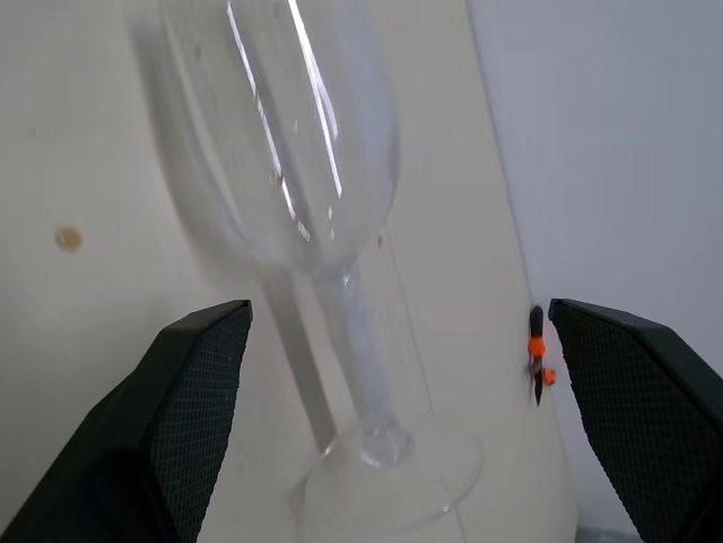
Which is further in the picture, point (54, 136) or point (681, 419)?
point (54, 136)

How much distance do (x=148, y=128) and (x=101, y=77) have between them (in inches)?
0.69

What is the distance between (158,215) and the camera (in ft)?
0.449

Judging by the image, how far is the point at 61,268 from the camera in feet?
0.367

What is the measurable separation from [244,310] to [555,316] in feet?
0.226

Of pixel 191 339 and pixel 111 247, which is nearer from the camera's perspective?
pixel 191 339

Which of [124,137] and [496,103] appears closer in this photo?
[124,137]

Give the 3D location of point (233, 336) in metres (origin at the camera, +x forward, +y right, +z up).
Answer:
(0.091, -0.025, -0.013)

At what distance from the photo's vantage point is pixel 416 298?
0.986ft

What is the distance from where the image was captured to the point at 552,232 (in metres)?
0.548

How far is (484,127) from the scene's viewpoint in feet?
1.665

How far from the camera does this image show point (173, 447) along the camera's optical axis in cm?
6.4

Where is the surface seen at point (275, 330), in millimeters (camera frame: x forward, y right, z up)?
(175, -31, -23)

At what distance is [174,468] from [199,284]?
0.089m

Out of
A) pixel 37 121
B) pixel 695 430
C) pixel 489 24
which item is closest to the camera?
pixel 695 430

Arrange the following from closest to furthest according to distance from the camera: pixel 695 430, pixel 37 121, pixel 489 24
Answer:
pixel 695 430, pixel 37 121, pixel 489 24

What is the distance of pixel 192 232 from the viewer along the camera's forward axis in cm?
14.6

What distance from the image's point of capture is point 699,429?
0.060m

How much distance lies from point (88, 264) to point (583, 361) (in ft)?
0.394

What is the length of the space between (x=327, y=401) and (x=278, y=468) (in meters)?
0.036

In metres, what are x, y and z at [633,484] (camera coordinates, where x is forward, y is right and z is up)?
(0.074, 0.045, -0.035)

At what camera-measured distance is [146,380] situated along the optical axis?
6.5 cm

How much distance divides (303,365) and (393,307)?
0.300 ft
